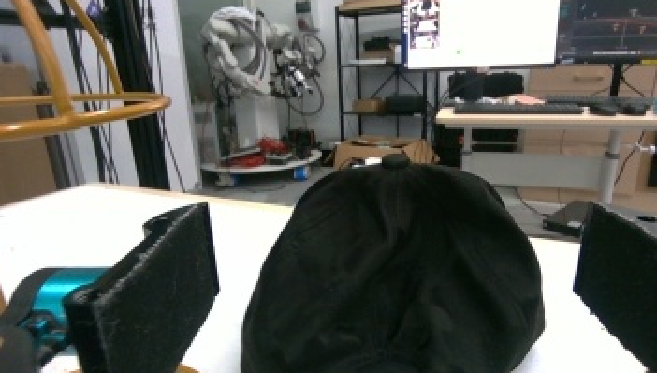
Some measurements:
Operator: which one is more distant the point at (525, 32) or the point at (197, 81)
Reply in plain English.
Robot: Looks like the point at (197, 81).
Operator: distance from camera to the point at (116, 38)? Reply in plain English.
Robot: I'd estimate 1.43 m.
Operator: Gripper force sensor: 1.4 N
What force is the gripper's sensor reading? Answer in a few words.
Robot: 1.4 N
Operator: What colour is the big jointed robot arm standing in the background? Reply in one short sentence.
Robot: The robot arm in the background is white.
Operator: Estimate the camera's range to the cap near (395, 283). Reply in plain English.
Robot: Depth: 0.25 m.
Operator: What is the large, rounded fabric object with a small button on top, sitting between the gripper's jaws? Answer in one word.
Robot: Cap
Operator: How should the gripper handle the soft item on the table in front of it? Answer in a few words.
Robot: Grip it gently, without crushing it.
Operator: Is the point at (55, 139) farther from the camera than the point at (311, 122), or is it the other way around? Reply in plain English.
Robot: The more distant is the point at (311, 122).
